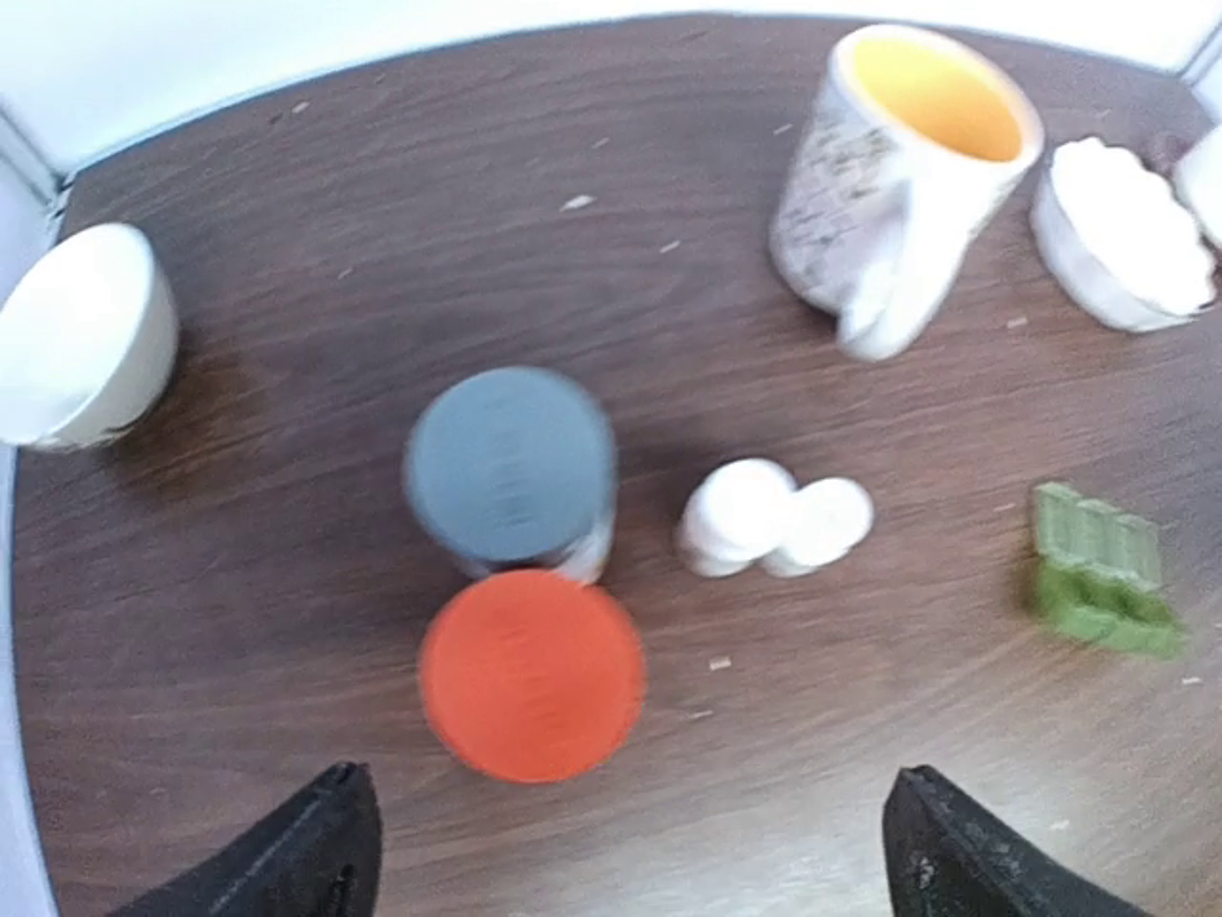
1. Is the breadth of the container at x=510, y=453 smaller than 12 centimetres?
Yes
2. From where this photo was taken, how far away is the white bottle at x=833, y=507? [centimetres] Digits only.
22.0
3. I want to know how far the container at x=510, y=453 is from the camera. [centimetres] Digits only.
16.0
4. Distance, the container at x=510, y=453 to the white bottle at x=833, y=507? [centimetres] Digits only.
12.0
